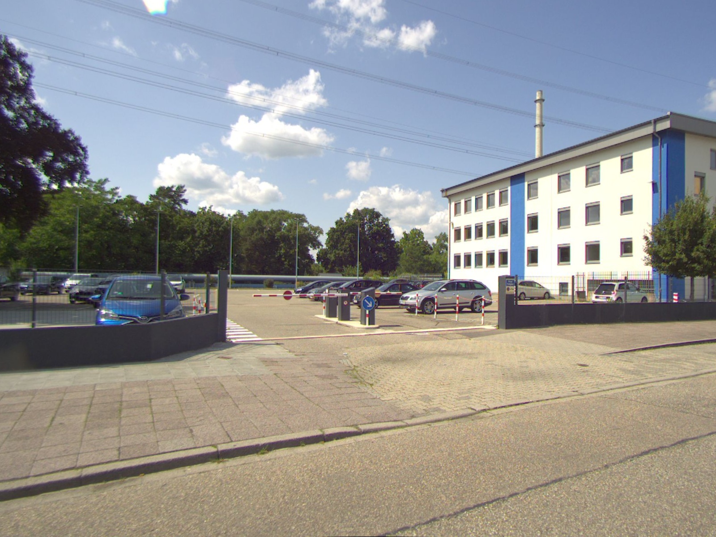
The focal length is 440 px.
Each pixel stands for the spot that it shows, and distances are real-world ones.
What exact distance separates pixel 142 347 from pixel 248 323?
6.95m

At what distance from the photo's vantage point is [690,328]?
45.2 feet

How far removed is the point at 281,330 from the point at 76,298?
1851 cm

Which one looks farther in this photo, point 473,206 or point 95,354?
point 473,206

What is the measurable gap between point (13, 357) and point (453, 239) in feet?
161

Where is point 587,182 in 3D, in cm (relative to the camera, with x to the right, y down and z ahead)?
(1883, -678, 3539)

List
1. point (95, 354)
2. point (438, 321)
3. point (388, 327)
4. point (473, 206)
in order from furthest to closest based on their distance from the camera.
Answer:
point (473, 206), point (438, 321), point (388, 327), point (95, 354)

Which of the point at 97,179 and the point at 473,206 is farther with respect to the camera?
the point at 97,179

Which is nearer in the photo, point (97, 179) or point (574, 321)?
point (574, 321)

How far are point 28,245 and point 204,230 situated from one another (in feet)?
77.7

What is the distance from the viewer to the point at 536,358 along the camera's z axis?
892 cm

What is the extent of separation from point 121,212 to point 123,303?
66.1 m

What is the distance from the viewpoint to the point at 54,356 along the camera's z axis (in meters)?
6.83

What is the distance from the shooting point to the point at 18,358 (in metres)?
6.55

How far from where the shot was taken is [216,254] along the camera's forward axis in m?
74.8

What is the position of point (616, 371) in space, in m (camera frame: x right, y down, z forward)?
(4.69, 1.79, 7.78)

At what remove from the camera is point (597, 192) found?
3412 centimetres

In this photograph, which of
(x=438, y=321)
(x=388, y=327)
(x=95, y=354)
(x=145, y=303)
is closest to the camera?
(x=95, y=354)

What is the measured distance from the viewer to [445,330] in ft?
42.2

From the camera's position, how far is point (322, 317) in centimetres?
1618

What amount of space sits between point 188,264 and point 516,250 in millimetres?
53000

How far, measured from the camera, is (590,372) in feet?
24.8

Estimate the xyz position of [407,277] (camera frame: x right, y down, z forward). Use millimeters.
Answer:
(7453, 1347, 65287)
